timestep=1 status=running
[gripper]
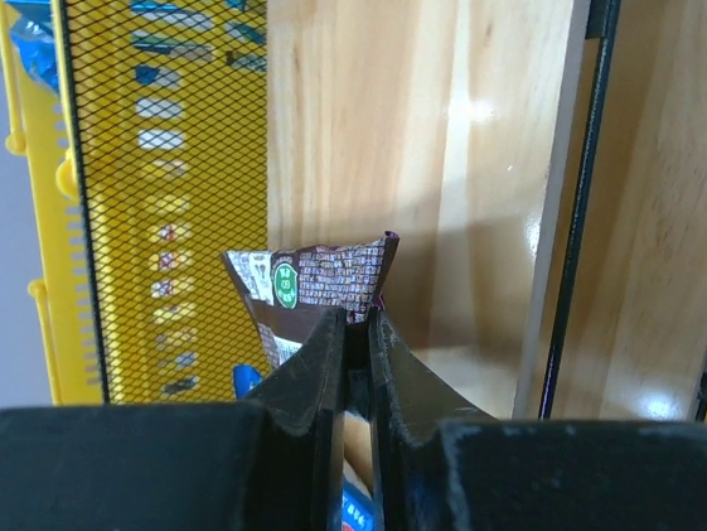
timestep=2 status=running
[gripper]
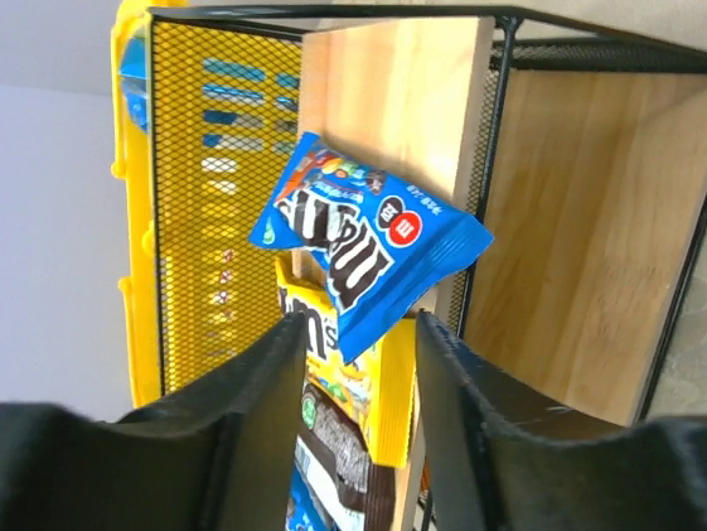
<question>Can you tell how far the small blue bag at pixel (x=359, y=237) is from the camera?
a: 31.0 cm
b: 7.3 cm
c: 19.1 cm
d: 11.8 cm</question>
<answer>c</answer>
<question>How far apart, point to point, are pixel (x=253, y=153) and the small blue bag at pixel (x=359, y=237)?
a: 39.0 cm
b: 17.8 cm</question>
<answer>b</answer>
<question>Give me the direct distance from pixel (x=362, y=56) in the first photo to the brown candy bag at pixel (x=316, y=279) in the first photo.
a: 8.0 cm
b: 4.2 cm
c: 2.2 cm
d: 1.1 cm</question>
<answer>a</answer>
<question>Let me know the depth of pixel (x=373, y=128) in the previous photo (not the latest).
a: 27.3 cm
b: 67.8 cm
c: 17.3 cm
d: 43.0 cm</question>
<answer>c</answer>
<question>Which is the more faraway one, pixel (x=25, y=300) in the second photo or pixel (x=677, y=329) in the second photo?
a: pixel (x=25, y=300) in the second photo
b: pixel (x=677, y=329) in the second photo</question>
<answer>a</answer>
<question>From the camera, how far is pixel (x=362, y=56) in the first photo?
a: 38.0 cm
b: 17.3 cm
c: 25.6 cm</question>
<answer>b</answer>
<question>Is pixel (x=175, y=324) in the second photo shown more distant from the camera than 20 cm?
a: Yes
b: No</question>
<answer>a</answer>
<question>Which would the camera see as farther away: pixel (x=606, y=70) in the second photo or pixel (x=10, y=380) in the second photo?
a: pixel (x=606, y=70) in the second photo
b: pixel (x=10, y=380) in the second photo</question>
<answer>b</answer>
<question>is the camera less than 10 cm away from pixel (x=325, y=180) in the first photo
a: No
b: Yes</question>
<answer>a</answer>
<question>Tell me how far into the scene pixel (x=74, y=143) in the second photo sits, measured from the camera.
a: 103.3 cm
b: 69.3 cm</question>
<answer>b</answer>
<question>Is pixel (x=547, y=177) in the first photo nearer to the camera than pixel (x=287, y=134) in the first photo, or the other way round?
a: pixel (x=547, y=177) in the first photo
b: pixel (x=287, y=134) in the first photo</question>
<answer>a</answer>
